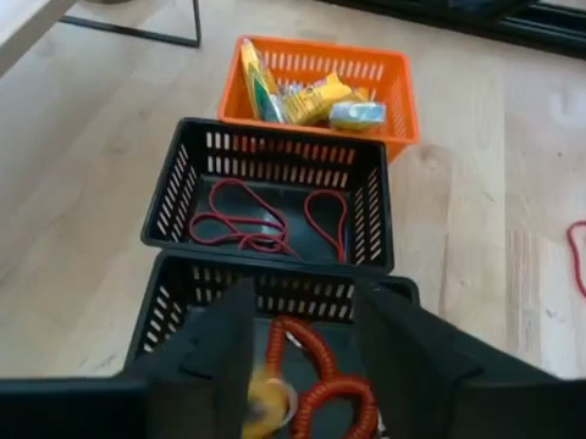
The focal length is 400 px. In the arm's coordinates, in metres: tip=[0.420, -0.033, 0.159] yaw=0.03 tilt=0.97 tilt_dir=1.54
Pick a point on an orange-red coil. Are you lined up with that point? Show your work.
Orange-red coil: pixel (330, 378)
Where the gripper would land if it went straight down: (262, 401)
Gap right in the picture ~ 0.040 m
Gap up in the picture ~ 0.014 m
Picture right, in the arm's axes = (cos(yaw), sin(yaw)) = (cos(0.03), sin(0.03)) = (1.000, 0.030)
Picture up, in the arm's axes = (-sin(yaw), cos(yaw)) = (-0.030, 1.000)
Move = gap right * picture right + gap up * picture up = 0.040 * (1.000, 0.030) + 0.014 * (-0.030, 1.000) = (0.040, 0.015) m
New position = tip + move = (0.420, -0.033) + (0.040, 0.015) = (0.460, -0.018) m
Distance to move = sqrt(0.040**2 + 0.015**2) = 0.043 m
Lined up (within 0.02 m)? 0.043 >= 0.02, so no
